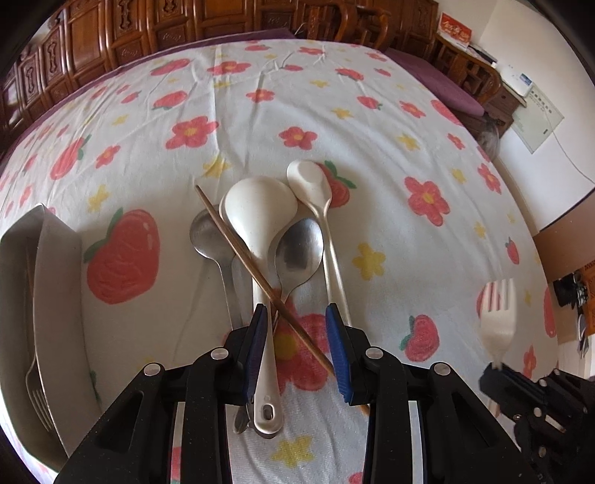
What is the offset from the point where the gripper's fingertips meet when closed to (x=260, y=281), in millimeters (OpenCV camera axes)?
(-21, -18, 4)

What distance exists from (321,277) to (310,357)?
0.171 feet

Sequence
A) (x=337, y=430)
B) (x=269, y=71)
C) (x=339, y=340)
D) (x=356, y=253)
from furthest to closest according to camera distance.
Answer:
1. (x=269, y=71)
2. (x=356, y=253)
3. (x=337, y=430)
4. (x=339, y=340)

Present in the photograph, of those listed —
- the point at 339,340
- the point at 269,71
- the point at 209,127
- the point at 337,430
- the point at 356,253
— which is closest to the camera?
the point at 339,340

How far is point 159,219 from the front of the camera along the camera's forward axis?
153mm

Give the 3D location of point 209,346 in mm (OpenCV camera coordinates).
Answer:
(-54, 57, 125)

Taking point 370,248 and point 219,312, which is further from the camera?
point 370,248

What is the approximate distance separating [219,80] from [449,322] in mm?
386

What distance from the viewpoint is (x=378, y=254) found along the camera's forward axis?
0.16 m

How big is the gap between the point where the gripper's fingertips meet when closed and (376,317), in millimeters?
56

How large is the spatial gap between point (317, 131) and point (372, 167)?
0.216 ft

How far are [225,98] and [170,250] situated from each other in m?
0.20

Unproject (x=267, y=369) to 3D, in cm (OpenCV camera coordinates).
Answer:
(-1.7, 6.6, 11.7)

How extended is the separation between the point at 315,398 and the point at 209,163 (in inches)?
7.75

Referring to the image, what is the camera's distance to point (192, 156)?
179mm

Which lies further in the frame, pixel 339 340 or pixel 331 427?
pixel 331 427

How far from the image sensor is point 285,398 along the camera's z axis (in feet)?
0.39

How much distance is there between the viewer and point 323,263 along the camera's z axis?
0.15 metres

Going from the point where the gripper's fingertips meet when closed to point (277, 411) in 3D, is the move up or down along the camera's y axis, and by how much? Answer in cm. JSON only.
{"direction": "down", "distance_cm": 5.1}

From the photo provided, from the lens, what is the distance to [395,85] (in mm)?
294

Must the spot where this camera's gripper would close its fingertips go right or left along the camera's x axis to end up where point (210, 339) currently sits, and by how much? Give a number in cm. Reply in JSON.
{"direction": "left", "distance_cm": 5.3}

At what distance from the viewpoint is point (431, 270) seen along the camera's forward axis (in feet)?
0.53

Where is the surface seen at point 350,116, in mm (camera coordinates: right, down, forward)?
(61, -158, 226)

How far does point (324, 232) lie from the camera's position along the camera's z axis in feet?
0.49

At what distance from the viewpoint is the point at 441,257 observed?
6.61 inches

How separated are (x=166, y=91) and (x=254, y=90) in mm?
136
